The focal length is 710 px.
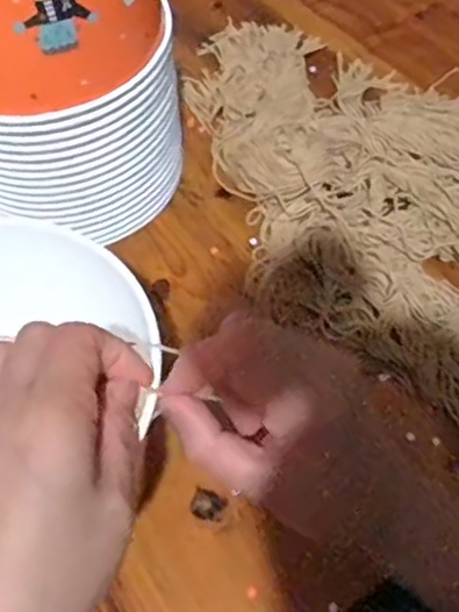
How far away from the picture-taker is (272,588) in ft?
1.333

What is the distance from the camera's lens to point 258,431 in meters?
0.304

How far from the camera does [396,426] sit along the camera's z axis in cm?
44.4

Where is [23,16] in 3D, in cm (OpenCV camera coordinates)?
(-10.4, -14.5, 34.3)

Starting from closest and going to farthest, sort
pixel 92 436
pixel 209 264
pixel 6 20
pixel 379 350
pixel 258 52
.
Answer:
pixel 92 436
pixel 6 20
pixel 379 350
pixel 209 264
pixel 258 52

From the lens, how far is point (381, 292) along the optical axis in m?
0.464

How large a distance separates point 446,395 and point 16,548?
0.293 meters

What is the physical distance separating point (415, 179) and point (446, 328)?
11.8cm

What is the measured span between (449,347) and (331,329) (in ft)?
0.243

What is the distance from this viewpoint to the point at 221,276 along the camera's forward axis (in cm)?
49.9

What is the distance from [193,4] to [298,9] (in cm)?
9.9

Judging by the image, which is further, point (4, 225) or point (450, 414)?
point (450, 414)

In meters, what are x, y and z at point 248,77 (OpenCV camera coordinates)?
(0.015, -0.188, 0.567)

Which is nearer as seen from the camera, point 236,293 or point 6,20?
point 6,20

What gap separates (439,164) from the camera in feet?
1.706

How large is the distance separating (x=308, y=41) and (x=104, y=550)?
1.590ft

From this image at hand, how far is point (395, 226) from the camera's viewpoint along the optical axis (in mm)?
480

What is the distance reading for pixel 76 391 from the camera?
0.853 ft

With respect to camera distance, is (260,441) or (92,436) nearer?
(92,436)

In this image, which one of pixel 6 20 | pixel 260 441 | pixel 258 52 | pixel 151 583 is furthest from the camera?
pixel 258 52

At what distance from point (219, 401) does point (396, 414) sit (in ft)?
0.586

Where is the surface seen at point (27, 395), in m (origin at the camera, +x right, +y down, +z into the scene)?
(-0.072, 0.031, 0.257)

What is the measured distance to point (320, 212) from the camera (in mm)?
481
